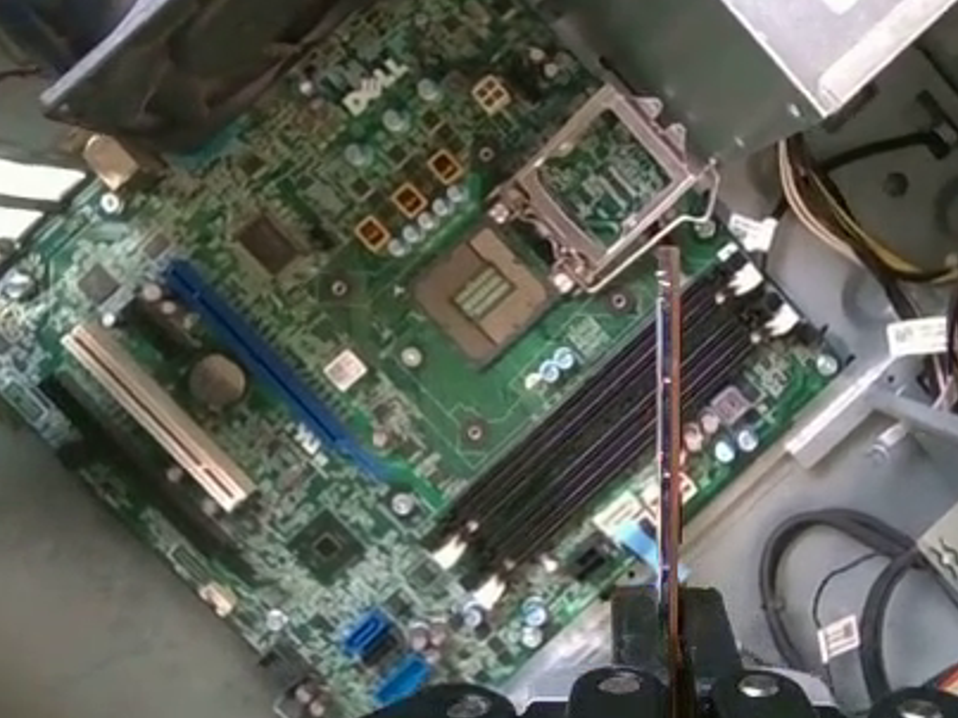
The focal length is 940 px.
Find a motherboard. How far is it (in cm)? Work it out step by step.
Location: (341, 350)
Opposite edges: (168, 563), (650, 118)
Size in pixels = √((650 - 168)² + (563 - 118)²) = 656 px
Real size ≈ 24.5 cm
Depth = focal length × real size / size in pixels = 940 × 24.5 / 656 = 35.1 cm
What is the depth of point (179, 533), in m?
0.353
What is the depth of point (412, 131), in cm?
35.0
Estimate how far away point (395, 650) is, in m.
0.362
